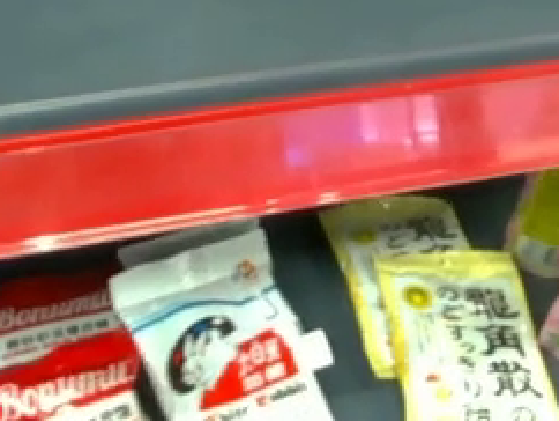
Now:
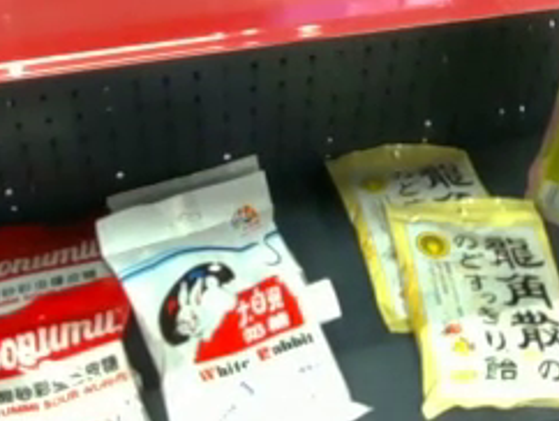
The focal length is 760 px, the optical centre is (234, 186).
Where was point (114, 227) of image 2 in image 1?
[125, 282]
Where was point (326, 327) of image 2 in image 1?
[319, 374]
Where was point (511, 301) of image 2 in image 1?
[488, 351]
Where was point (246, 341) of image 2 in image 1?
[245, 389]
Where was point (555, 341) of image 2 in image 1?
[527, 388]
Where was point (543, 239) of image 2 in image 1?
[519, 290]
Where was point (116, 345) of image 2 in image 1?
[128, 395]
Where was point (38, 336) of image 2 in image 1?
[57, 385]
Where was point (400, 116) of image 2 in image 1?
hidden
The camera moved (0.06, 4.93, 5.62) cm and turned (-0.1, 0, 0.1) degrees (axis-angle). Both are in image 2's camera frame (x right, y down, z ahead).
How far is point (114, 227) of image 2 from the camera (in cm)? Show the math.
Same point in image 1: (125, 282)
Lens distortion: small
Corrected for the turn = (125, 282) rotated by (0.1, 0, -0.1) degrees = (125, 281)
Parallax in y = 281 - 227 = 54 px
Pixels from centre = 281 - 186 = 95 px
Depth = (focal length · move down - pixels from centre · move ahead) / parallax = (760 · 4.93 - 95 · 5.62) / 54 = (3746.8 - 533.9) / 54 = 3212.9 / 54 = 59.5 cm
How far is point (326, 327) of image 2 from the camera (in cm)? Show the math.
Same point in image 1: (319, 374)
Lens distortion: small
Corrected for the turn = (319, 374) rotated by (0.1, 0, -0.1) degrees = (319, 372)
Parallax in y = 372 - 327 = 45 px
Pixels from centre = 372 - 186 = 186 px
Depth = (focal length · move down - pixels from centre · move ahead) / parallax = (760 · 4.93 - 186 · 5.62) / 45 = (3746.8 - 1045.32) / 45 = 2701.48 / 45 = 60.0 cm
